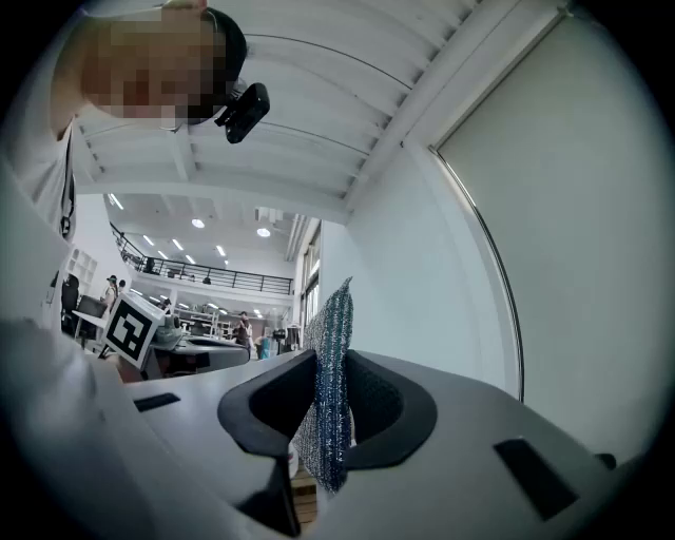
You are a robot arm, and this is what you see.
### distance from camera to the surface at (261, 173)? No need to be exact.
5 feet

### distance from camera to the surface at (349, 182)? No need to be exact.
6 feet

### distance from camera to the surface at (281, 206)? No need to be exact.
5 feet

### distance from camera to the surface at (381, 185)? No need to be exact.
4 feet

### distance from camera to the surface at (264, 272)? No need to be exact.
18 feet

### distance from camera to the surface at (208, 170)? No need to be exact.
4 feet

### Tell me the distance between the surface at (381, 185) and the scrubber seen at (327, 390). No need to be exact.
5 feet

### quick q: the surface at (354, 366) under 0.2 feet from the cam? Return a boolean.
False

